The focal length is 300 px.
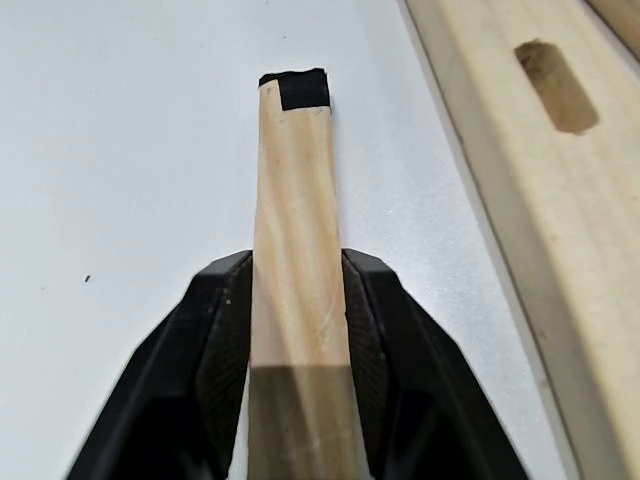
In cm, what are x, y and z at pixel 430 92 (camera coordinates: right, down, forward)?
(4.6, -6.6, 12.5)

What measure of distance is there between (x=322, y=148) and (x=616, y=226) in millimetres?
84

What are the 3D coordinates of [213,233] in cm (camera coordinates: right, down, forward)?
(-4.0, -0.7, 11.6)

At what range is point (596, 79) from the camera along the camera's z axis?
0.301 ft

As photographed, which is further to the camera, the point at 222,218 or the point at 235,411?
the point at 222,218

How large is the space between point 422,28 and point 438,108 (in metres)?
0.037

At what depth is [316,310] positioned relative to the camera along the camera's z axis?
0.288ft

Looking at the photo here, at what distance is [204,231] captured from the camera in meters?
0.117

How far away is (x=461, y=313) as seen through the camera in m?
0.098

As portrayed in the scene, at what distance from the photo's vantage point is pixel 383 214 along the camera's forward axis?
112 millimetres

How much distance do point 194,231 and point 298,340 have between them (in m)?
0.063

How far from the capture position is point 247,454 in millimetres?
81

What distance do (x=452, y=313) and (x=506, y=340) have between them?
0.055 ft

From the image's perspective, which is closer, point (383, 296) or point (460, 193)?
point (383, 296)

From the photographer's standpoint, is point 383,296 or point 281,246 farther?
point 281,246

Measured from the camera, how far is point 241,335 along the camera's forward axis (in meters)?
0.079

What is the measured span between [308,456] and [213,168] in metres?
0.107

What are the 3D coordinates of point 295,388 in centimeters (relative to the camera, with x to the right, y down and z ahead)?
(-0.6, 3.7, 8.2)

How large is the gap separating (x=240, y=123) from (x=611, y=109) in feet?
0.419

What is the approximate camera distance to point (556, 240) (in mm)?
77

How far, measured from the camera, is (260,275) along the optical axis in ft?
0.307
